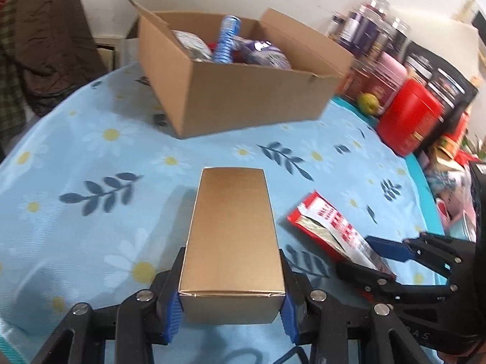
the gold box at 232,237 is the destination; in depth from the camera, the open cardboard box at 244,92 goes closer
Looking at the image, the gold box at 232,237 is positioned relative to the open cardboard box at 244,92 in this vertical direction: down.
